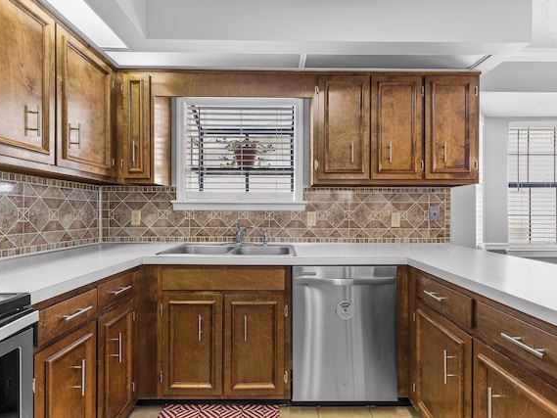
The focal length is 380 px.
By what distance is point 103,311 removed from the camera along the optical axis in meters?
1.74

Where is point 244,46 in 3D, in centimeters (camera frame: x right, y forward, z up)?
(-20, 218, 93)

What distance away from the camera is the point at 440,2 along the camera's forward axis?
2.11 m

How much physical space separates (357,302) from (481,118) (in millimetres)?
2296

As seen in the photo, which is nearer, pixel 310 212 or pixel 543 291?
pixel 543 291

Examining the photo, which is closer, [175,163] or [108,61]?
[108,61]

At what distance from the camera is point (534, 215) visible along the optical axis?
3621 millimetres

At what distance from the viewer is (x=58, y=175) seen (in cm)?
207

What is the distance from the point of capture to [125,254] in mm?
2233

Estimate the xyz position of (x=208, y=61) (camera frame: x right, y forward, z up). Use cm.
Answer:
(-44, 239, 93)

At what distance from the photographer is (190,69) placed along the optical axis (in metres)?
2.52

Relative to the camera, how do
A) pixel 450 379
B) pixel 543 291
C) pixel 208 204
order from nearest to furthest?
pixel 543 291
pixel 450 379
pixel 208 204

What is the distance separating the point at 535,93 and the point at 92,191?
3.48 meters

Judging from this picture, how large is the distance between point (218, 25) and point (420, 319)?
1.93 m

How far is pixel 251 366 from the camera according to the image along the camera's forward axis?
2.19 metres

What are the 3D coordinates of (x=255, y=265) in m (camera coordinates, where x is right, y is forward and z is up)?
(-0.13, 2.17, -0.33)

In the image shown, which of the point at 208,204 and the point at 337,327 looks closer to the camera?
the point at 337,327

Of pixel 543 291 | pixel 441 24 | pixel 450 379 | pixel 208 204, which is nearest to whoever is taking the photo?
pixel 543 291

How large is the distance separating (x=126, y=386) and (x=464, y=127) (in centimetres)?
258

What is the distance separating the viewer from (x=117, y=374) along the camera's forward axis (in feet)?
6.34

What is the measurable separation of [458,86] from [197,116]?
1.88 meters

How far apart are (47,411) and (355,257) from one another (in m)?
1.55

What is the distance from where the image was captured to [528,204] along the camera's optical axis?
11.9 feet
